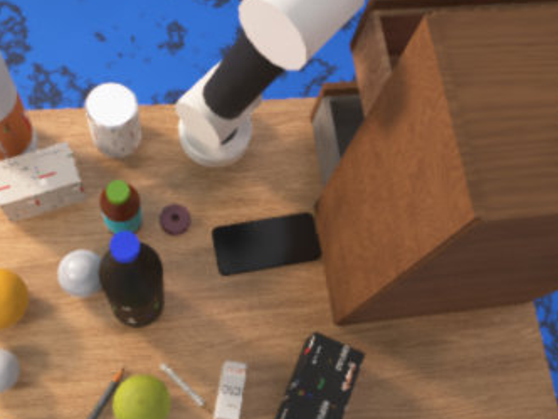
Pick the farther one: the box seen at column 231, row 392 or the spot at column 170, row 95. The spot at column 170, row 95 sits farther back.
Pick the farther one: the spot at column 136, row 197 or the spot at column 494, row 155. The spot at column 136, row 197 sits farther back.
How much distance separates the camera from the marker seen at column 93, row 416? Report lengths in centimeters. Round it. Its depth is about 93 centimetres.
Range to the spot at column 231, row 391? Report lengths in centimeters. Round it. Maybe 90 centimetres.
